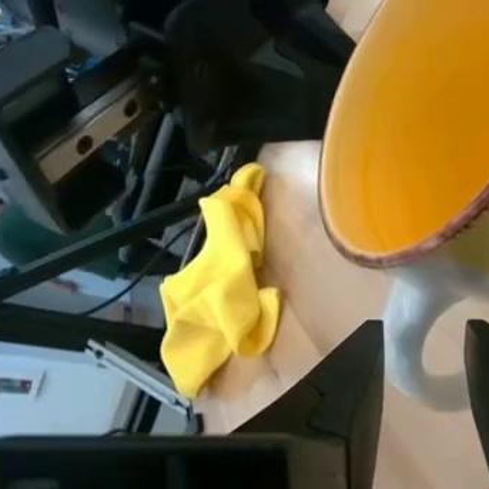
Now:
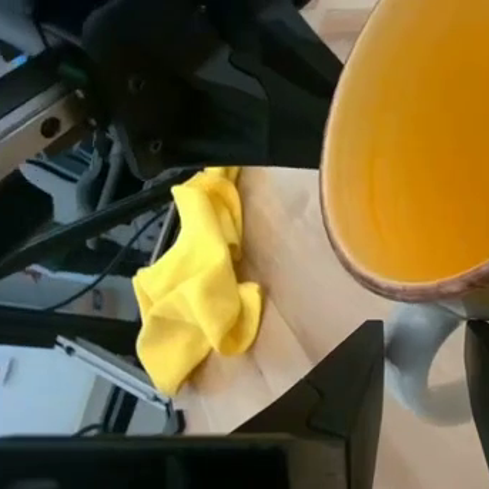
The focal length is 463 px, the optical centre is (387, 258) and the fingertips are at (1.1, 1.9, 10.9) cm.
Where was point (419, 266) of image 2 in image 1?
[407, 239]
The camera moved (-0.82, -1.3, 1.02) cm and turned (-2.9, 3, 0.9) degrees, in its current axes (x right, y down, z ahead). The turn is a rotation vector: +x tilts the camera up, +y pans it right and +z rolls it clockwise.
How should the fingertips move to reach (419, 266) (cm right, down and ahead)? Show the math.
Same point in image 1: (407, 239)
Lens distortion: small
Without the rotation = (407, 239) rotated by (2.9, -3, -0.9) degrees = (382, 215)
Shift in y = 215 − 266 = -51 px
Pixels from centre = 215 − 258 = -43 px
Depth = (focal length × move down − pixels from centre × move ahead) / shift = (463 × (-1.3) − (-43) × 1.02) / (-51) = (-601.9 − (-43.86)) / (-51) = -558.04 / (-51) = 10.9 cm
Right of the camera = (x − centre x) × depth / focal length = (419 − 387) × 10.9 / 463 = 0.8 cm
Down from the camera = (y − centre y) × depth / focal length = (266 − 258) × 10.9 / 463 = 0.2 cm
From the fingertips = (right, down, depth) − fingertips = (0.8, 0.2, 10.9) − (1.1, 1.9, 10.9) = (-0.3, -1.7, 0.0) cm
Between the fingers? maybe
